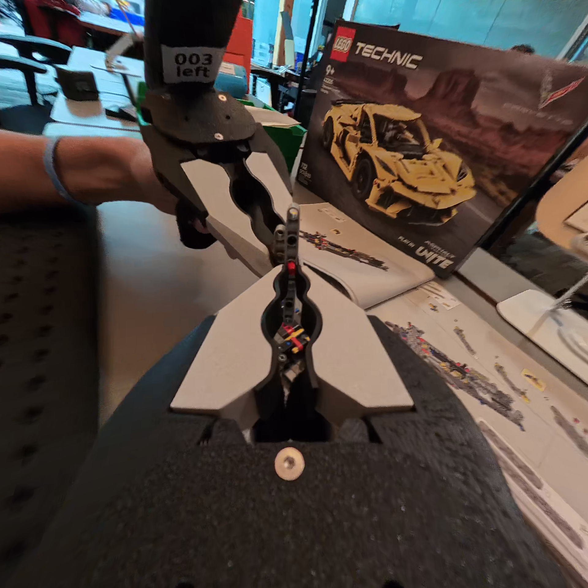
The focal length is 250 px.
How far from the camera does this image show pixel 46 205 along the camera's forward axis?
0.258m

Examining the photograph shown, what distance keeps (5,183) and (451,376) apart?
18.70 inches

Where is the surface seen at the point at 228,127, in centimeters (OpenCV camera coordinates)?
(-4.8, -12.0, 17.8)

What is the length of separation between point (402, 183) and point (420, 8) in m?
5.177

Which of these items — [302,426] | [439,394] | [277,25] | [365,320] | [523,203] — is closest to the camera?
[439,394]

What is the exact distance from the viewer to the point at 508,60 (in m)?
0.282

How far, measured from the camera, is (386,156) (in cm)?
41.0

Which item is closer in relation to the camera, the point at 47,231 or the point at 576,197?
the point at 47,231

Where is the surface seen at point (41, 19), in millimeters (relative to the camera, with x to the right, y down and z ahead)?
(-1921, -2086, 1875)

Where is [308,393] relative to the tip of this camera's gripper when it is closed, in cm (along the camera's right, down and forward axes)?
(1.3, 10.0, 5.7)

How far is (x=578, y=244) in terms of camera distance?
11.22 inches

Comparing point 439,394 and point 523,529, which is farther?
point 439,394

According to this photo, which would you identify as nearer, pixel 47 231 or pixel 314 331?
pixel 314 331

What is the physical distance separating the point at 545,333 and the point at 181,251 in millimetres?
524

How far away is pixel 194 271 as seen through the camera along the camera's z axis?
293 millimetres

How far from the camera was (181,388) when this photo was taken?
2.71 inches

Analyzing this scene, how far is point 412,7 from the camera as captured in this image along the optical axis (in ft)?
11.664

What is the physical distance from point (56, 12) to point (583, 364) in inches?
137.08

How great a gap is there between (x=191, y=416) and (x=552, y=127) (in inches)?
17.12

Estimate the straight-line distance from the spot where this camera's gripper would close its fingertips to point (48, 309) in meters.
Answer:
0.201

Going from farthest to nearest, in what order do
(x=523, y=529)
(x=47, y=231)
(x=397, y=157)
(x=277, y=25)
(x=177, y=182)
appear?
(x=277, y=25) → (x=397, y=157) → (x=47, y=231) → (x=177, y=182) → (x=523, y=529)

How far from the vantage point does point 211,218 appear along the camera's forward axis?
153 mm

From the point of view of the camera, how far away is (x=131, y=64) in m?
1.142

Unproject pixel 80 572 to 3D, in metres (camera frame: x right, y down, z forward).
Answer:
(-0.033, 0.042, 0.038)

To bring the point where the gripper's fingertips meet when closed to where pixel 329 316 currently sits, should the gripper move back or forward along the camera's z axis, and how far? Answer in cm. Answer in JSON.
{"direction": "back", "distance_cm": 5.7}

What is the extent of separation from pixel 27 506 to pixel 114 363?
0.092 m

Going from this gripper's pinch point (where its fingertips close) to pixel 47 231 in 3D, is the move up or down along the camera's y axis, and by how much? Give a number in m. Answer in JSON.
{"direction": "up", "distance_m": 0.049}
